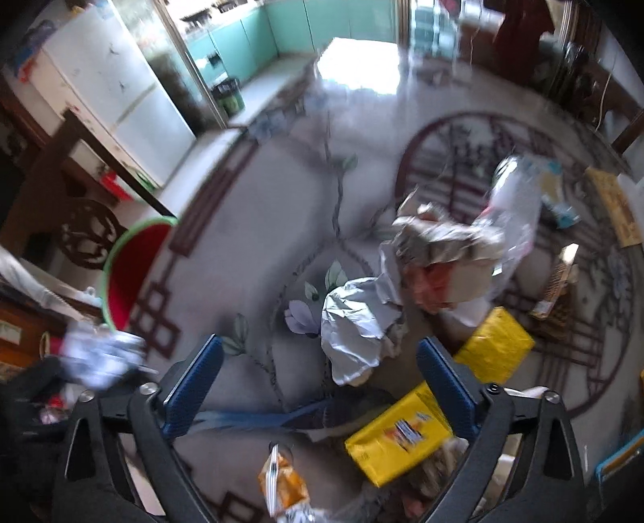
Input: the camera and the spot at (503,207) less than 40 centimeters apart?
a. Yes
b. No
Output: a
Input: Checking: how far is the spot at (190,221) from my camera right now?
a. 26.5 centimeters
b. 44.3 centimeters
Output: a
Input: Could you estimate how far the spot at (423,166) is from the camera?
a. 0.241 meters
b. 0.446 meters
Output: a
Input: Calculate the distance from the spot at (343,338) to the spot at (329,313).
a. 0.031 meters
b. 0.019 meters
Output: b
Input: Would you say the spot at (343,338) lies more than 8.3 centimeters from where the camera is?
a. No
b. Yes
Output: b
